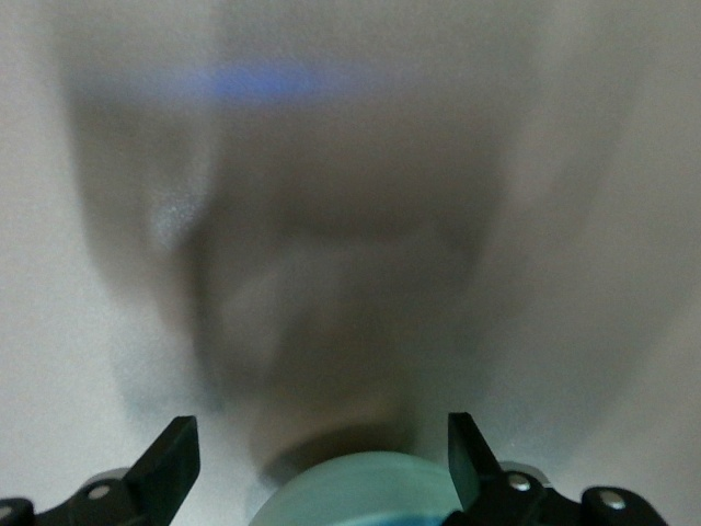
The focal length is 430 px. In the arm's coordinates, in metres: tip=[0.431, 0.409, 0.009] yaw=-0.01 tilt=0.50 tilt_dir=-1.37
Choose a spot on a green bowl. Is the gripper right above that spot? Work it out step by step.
Green bowl: pixel (351, 488)
Spot straight below the gripper: (323, 394)
Offset right in the picture ~ 0.007 m
Offset up in the picture ~ -0.013 m
Picture right, in the arm's axes = (cos(yaw), sin(yaw)) = (cos(-0.01), sin(-0.01)) = (1.000, -0.010)
Picture up, in the arm's axes = (-sin(yaw), cos(yaw)) = (0.010, 1.000)
Move = offset right * picture right + offset up * picture up = 0.007 * (1.000, -0.010) + (-0.013) * (0.010, 1.000) = (0.007, -0.013) m
Target = tip + move = (0.431, 0.409) + (0.007, -0.013) = (0.438, 0.396) m
Distance to move = sqrt(0.007**2 + (-0.013)**2) = 0.015 m
Lined up (within 0.02 m)? 0.015 < 0.02, so yes
